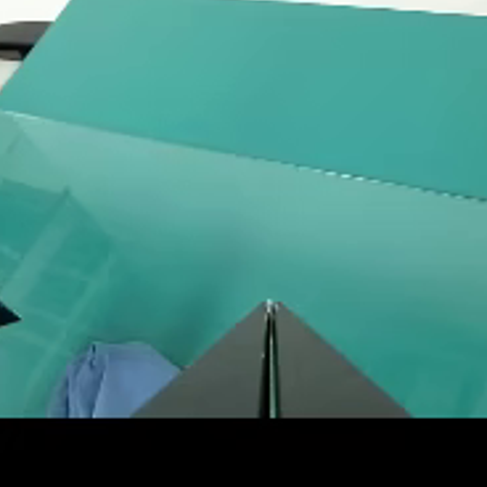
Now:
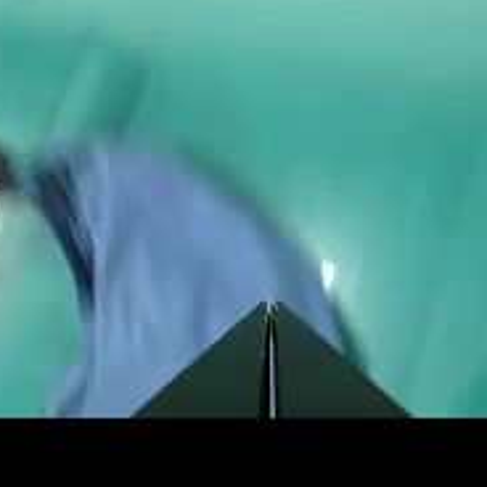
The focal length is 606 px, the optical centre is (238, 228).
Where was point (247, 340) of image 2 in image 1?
on the gripper
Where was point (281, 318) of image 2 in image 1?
on the gripper
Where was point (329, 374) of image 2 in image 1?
on the gripper
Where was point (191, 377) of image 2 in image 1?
on the gripper
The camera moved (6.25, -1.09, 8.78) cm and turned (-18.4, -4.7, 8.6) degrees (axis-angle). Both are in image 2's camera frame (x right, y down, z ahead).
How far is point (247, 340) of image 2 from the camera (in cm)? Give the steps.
Match in image 1: it moves with the camera, so can't triangulate
Depth by eye ≈ 14.1 cm
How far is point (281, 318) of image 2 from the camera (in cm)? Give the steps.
Match in image 1: it moves with the camera, so can't triangulate
Depth by eye ≈ 16.0 cm
